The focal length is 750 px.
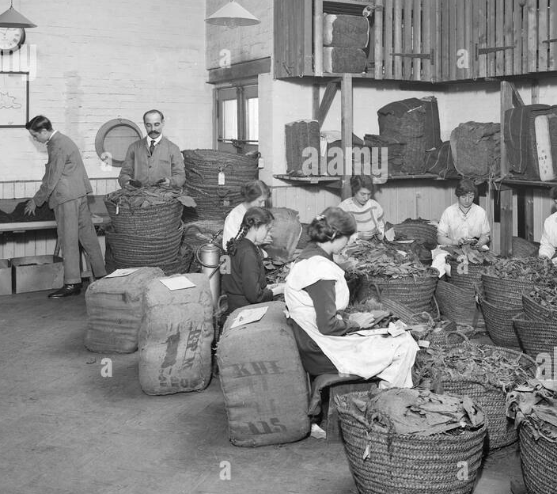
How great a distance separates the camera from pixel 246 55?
390 inches

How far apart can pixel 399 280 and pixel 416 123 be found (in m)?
3.42

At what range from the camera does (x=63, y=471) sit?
15.0 feet

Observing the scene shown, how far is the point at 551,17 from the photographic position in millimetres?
7539

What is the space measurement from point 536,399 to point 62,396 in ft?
11.8

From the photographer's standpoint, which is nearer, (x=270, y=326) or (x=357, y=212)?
(x=270, y=326)

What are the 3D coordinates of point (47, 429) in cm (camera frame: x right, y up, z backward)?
(-154, -121, -527)

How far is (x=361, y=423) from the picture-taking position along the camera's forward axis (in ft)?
12.3

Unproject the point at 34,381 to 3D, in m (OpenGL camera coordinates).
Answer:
(-1.94, -1.07, -6.29)

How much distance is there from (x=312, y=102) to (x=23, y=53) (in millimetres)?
3887

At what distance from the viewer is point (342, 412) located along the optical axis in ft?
12.7

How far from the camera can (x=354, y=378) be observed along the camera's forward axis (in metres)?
4.67

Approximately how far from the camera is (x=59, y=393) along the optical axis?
236 inches

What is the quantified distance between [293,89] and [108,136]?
2876 millimetres

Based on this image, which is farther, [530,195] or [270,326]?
[530,195]

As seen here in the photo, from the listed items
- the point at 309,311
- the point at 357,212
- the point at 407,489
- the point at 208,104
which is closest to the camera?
the point at 407,489

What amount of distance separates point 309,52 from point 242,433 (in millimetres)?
5185

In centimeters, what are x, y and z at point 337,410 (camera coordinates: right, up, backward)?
(34, -92, -431)

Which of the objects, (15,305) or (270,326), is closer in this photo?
(270,326)

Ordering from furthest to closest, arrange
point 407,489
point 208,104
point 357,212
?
point 208,104
point 357,212
point 407,489

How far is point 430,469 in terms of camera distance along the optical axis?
3.62 m

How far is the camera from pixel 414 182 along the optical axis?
33.4 ft

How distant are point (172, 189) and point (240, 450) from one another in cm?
443
